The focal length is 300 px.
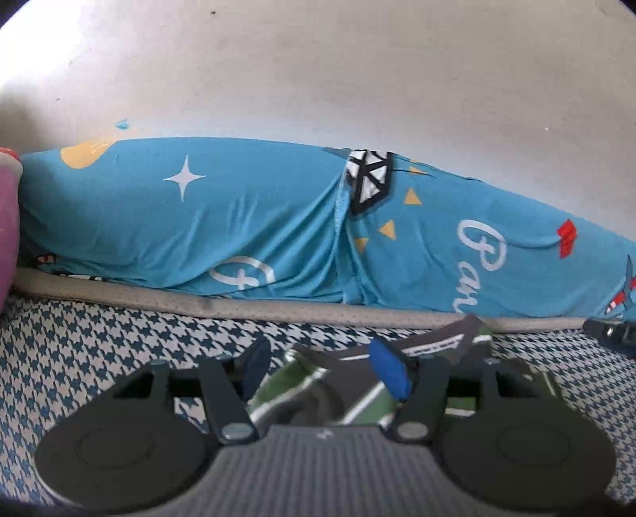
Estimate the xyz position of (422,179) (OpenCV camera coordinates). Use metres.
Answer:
(0.110, -0.107, 0.317)

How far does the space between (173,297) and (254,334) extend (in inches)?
4.26

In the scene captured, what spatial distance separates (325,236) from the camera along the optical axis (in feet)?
1.038

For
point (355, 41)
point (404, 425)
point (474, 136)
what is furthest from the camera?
point (474, 136)

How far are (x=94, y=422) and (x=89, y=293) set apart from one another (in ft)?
1.080

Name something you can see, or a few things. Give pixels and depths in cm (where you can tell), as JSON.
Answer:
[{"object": "pale wall", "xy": [318, 72], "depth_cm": 30.9}, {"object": "pink cushion", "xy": [8, 222]}, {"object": "striped garment", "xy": [357, 387], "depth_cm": 24.7}, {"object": "long blue bolster", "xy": [258, 222], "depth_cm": 30.6}, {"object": "houndstooth bedcover", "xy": [99, 350], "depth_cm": 23.5}]

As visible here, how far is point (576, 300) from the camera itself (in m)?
0.377

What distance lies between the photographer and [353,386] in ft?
0.814

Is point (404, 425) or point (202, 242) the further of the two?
point (202, 242)

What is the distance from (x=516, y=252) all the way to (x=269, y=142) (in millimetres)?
340

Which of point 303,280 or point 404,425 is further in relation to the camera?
point 303,280

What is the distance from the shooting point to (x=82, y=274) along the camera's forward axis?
11.72 inches

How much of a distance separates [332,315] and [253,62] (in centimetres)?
32.6

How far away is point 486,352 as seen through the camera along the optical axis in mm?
300

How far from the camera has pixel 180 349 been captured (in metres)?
0.263

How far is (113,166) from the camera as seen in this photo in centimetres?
27.6

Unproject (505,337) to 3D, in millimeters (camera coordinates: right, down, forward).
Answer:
(242, 87, 343)

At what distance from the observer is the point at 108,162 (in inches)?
10.81
